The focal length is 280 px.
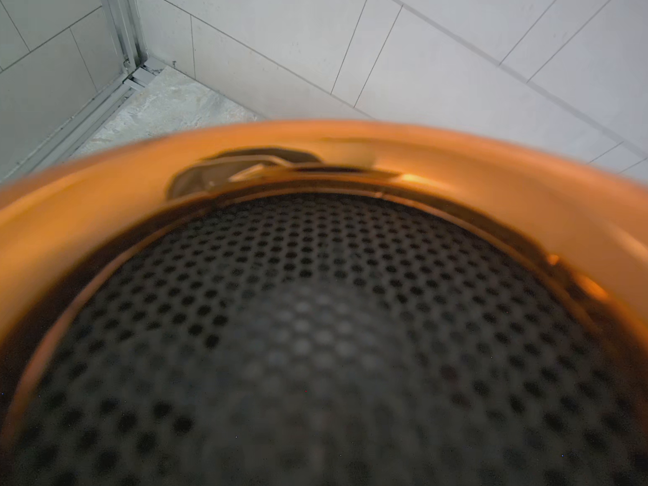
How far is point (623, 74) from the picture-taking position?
319 millimetres

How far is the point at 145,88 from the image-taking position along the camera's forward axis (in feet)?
1.250

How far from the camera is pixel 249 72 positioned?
1.347 ft

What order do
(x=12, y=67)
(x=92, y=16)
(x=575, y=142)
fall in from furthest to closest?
(x=575, y=142), (x=92, y=16), (x=12, y=67)

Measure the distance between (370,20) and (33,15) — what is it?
13.55 inches

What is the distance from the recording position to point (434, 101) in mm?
397

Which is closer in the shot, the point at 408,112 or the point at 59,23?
the point at 59,23

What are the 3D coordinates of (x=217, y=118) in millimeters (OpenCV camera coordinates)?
(-154, -167, 400)

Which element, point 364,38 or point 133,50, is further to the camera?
point 133,50

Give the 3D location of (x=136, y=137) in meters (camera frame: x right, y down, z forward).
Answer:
(-0.240, -0.126, 0.350)

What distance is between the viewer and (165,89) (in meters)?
0.390

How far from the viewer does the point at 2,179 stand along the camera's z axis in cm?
30.6

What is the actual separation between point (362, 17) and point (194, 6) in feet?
0.712

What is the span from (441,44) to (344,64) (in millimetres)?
118

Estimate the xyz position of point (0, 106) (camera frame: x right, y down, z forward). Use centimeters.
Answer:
(-33.1, -13.2, 27.5)

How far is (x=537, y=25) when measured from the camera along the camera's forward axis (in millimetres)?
313

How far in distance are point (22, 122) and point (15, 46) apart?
7.3cm

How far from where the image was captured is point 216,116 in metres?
0.401

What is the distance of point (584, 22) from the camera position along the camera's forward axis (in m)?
0.300

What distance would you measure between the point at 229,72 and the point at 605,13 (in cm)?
43.3

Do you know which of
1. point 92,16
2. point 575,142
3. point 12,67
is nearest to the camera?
point 12,67

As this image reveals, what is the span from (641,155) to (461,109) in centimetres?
21.8

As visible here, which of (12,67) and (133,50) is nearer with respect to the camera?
(12,67)
